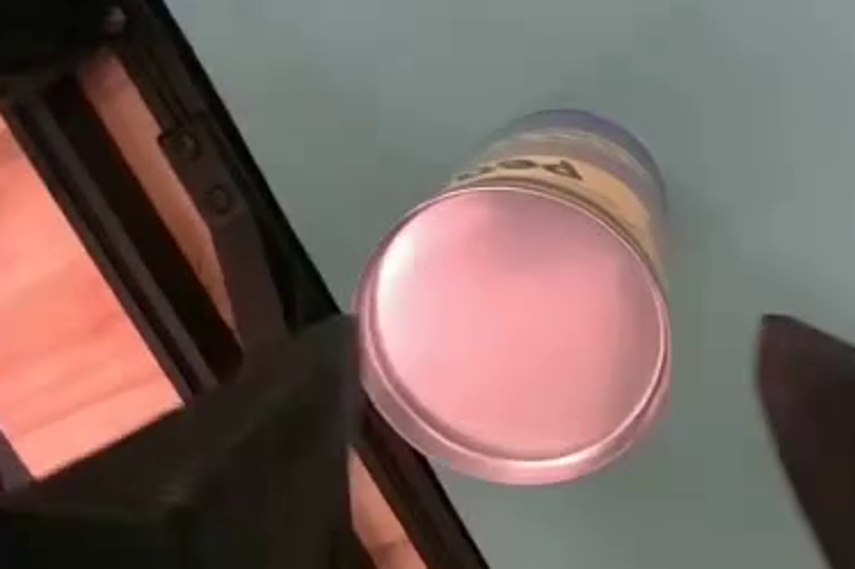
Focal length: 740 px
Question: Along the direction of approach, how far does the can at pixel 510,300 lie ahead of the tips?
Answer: 4.7 cm

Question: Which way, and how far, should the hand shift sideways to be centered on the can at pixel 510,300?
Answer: Left by 0.7 cm

